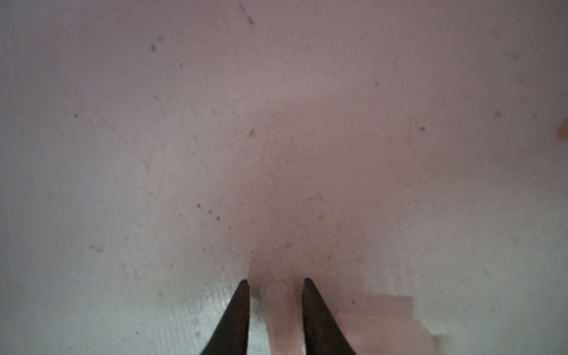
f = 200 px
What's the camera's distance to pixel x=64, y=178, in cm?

10.5 centimeters

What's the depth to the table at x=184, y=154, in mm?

98 millimeters

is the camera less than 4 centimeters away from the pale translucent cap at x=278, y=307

nope

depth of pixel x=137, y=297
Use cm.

10.6 centimeters

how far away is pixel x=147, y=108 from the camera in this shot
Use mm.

99 millimeters

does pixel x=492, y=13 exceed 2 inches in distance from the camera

yep

